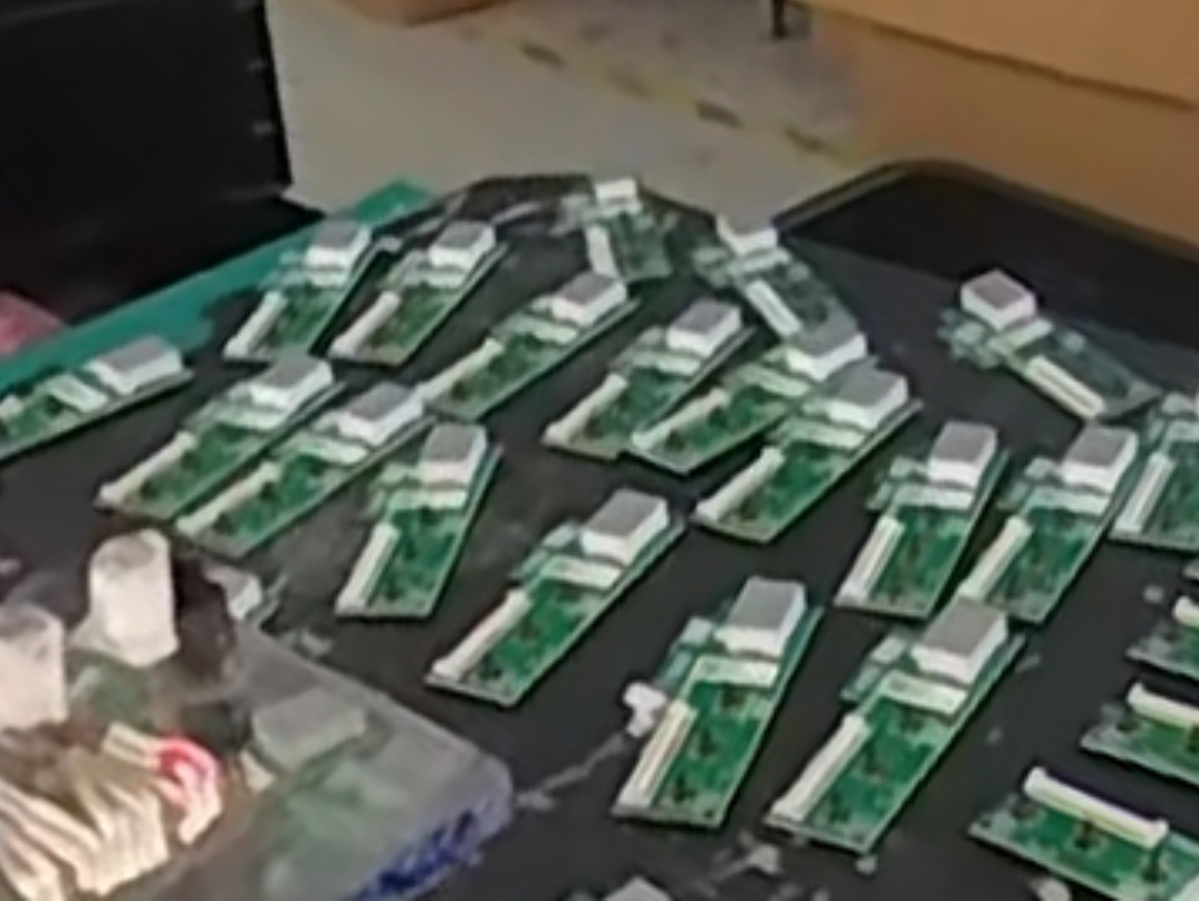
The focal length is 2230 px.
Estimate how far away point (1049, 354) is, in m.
0.807
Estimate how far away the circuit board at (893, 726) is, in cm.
63.3
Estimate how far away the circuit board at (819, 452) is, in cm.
77.2
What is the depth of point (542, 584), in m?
0.691
